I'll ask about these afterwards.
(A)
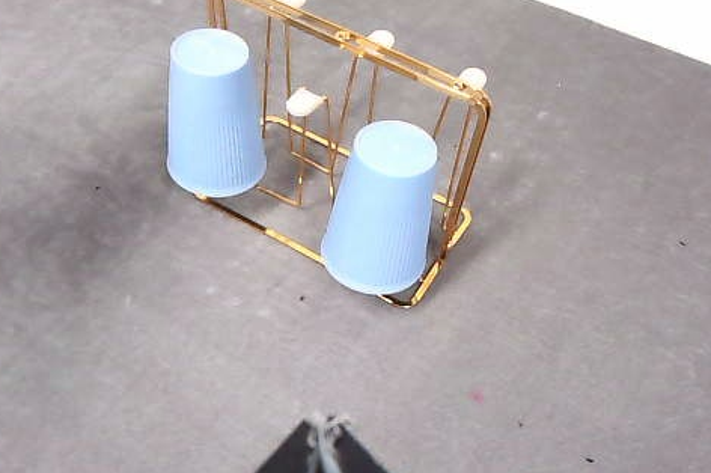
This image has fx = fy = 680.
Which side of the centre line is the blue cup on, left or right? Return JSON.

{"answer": "left"}

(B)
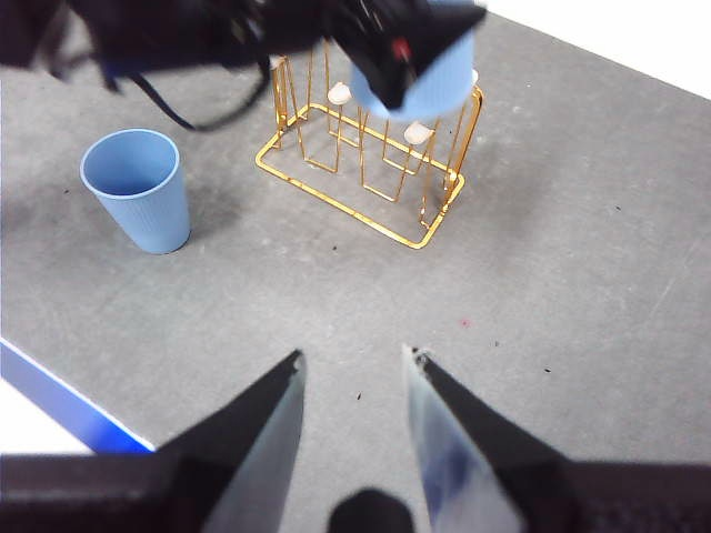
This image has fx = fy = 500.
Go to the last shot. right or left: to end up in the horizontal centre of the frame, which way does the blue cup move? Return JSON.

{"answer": "right"}

